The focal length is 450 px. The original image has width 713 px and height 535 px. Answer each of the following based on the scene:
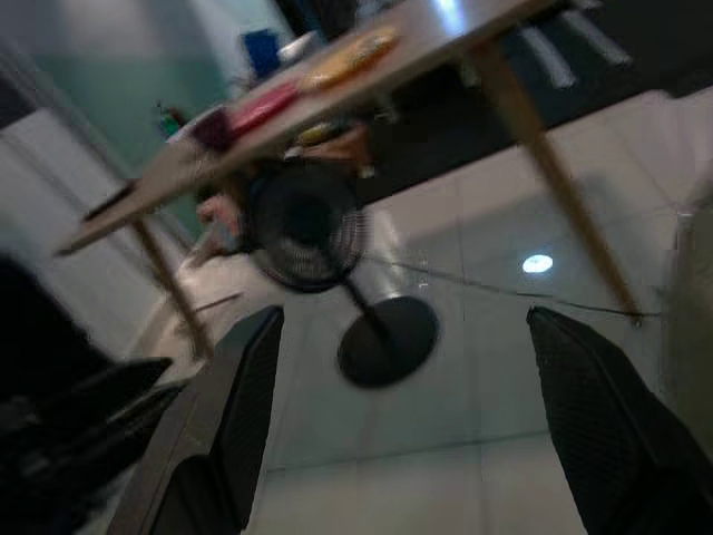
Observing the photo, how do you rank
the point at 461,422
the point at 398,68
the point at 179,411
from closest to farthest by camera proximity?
the point at 179,411 → the point at 398,68 → the point at 461,422

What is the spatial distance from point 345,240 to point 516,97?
474 mm

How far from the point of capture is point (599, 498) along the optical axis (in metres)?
0.075

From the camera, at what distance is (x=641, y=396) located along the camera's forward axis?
7.6 cm

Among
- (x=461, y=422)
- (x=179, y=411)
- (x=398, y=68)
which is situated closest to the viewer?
(x=179, y=411)

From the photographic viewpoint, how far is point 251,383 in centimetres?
8.3

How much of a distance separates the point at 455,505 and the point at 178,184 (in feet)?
2.739

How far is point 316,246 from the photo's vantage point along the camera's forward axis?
42.85 inches

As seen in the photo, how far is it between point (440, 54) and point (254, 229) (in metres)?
0.568

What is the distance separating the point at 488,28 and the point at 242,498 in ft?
2.439

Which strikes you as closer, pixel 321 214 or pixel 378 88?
pixel 378 88

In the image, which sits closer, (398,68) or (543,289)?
(398,68)

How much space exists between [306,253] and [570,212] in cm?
58.5

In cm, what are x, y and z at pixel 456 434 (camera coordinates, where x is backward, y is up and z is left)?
(-100.4, -38.1, -22.5)

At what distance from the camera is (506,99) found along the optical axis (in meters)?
0.812

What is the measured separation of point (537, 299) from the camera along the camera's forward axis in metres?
1.182

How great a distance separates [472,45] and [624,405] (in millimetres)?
725

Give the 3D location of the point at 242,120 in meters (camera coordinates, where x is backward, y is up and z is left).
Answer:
(-0.913, 0.284, 0.226)

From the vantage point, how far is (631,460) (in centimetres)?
7.1

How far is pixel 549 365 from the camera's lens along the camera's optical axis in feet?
0.321

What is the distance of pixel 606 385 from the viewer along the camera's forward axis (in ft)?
0.256

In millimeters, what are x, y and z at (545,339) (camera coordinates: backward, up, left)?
(-99, -17, -42)
